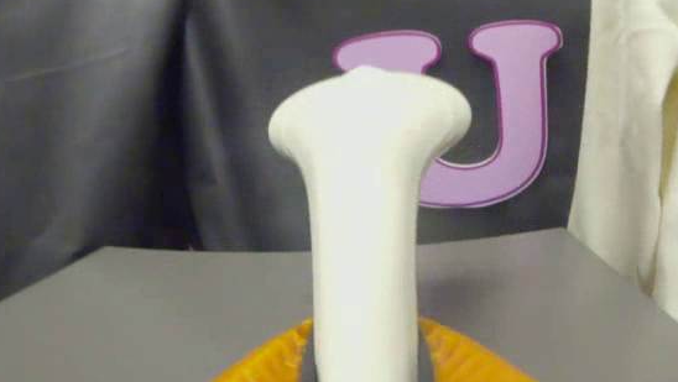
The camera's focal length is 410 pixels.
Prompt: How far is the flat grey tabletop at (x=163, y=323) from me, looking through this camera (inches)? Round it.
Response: roughly 11 inches

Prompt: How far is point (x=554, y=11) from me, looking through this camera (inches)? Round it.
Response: roughly 18 inches

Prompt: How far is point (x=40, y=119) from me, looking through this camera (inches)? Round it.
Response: roughly 14 inches

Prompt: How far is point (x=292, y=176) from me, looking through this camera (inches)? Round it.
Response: roughly 24 inches

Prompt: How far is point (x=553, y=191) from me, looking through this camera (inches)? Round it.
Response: roughly 22 inches

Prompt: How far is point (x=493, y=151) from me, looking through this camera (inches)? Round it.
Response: roughly 22 inches

